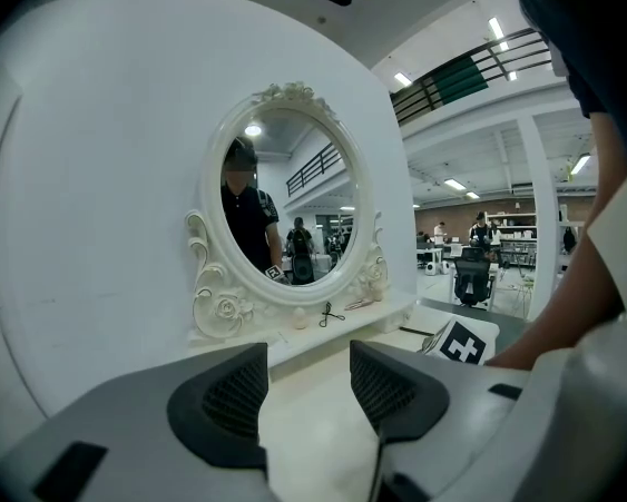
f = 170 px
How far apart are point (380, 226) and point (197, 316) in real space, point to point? 689 millimetres.
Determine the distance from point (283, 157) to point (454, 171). 5207 millimetres.
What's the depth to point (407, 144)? 2753 millimetres.
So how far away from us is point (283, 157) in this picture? 488 millimetres.
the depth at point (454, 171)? 3517 millimetres.
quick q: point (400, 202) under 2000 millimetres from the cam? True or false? True.
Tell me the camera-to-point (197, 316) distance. 329 millimetres.
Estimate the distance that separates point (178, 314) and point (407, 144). 3927 millimetres.
